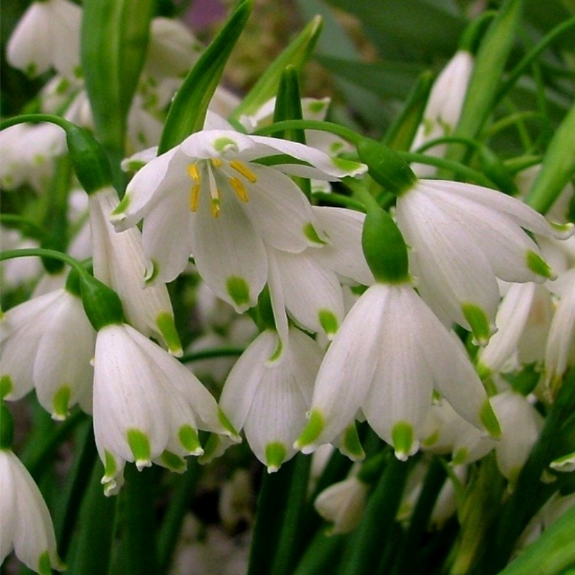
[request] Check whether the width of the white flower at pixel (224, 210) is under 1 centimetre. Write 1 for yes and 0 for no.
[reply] 0
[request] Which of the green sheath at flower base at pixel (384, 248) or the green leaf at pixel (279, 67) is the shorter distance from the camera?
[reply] Closer: the green sheath at flower base
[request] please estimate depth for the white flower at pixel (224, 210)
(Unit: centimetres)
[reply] Somewhere near 13.7 centimetres.
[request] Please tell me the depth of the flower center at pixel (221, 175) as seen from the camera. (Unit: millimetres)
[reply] That's 140 millimetres.
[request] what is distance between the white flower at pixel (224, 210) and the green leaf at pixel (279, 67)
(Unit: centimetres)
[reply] That's roughly 3.8 centimetres.
